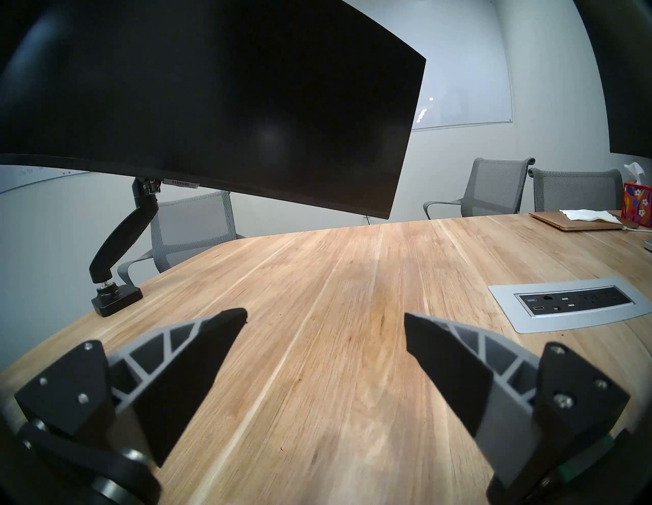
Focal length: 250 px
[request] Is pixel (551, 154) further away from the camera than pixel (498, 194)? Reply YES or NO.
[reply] YES
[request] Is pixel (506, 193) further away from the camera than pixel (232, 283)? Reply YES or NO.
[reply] YES
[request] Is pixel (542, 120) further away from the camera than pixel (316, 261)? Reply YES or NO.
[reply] YES
